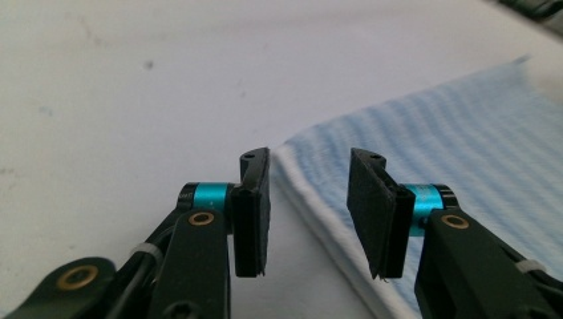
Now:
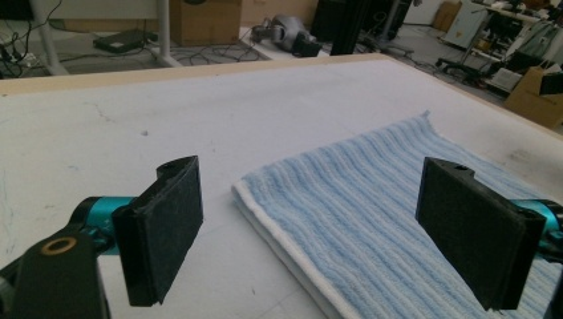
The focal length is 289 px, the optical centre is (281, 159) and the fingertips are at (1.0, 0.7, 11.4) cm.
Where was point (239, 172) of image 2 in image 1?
[278, 130]
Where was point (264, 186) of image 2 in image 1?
[317, 156]
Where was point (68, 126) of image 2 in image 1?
[41, 51]
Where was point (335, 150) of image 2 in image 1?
[410, 108]
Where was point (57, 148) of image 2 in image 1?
[25, 82]
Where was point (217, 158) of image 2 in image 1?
[247, 108]
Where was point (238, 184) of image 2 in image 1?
[281, 151]
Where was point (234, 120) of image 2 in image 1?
[269, 56]
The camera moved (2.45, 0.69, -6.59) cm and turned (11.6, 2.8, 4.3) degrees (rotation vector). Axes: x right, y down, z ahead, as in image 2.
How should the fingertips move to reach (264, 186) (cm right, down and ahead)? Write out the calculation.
Match in image 1: (317, 156)
Lens distortion: small
Without the rotation = (317, 156) rotated by (-11.6, -2.8, -4.3) degrees = (305, 213)
Shift in x = 305 - 264 = 41 px
Pixels from centre = 305 - 281 = 24 px
Depth = (focal length × move right - pixels from centre × move ahead) / shift = (289 × 2.45 - 24 × (-6.59)) / 41 = (708.05 - (-158.16)) / 41 = 866.21 / 41 = 21.1 cm
Right of the camera = (x - centre x) × depth / focal length = (264 - 281) × 21.1 / 289 = -1.2 cm
Down from the camera = (y - centre y) × depth / focal length = (186 - 159) × 21.1 / 289 = 2.0 cm
Offset = (right, down, depth) - fingertips = (-1.2, 2.0, 21.1) - (1.0, 0.7, 11.4) = (-2.2, 1.3, 9.7) cm
Between the fingers? no
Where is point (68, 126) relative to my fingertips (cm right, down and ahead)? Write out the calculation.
Match in image 1: (41, 51)
Lens distortion: small
Without the rotation = (41, 51) rotated by (-11.6, -2.8, -4.3) degrees = (23, 129)
Shift in x = 23 - 68 = -45 px
Pixels from centre = 23 - 281 = -258 px
Depth = (focal length × move right - pixels from centre × move ahead) / shift = (289 × 2.45 - (-258) × (-6.59)) / (-45) = (708.05 - 1700.22) / (-45) = -992.17 / (-45) = 22.0 cm
Right of the camera ≈ -16.4 cm
Down from the camera ≈ -2.5 cm
Offset = (right, down, depth) - fingertips = (-16.4, -2.5, 22.0) - (1.0, 0.7, 11.4) = (-17.4, -3.2, 10.6) cm
Between the fingers? no
